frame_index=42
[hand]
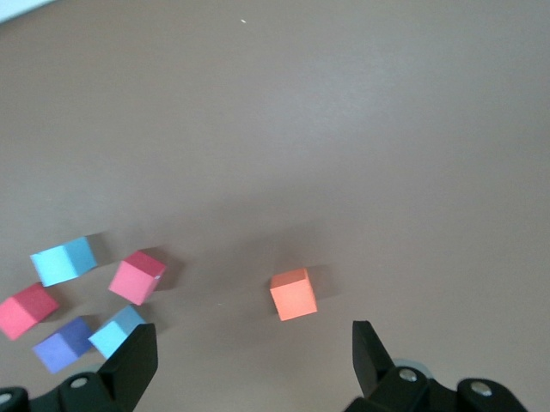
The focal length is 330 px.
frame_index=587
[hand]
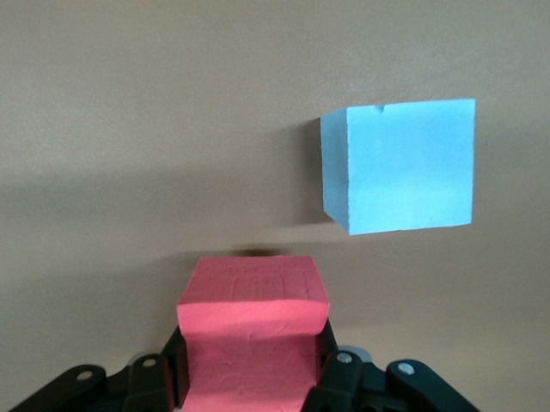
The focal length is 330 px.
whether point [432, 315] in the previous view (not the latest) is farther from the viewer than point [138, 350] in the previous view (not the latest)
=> yes
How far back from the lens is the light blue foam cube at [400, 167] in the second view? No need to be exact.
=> Approximately 0.15m.
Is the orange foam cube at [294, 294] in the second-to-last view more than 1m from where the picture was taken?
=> no
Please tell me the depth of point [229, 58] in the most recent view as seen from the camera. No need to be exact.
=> Maybe 0.19m.
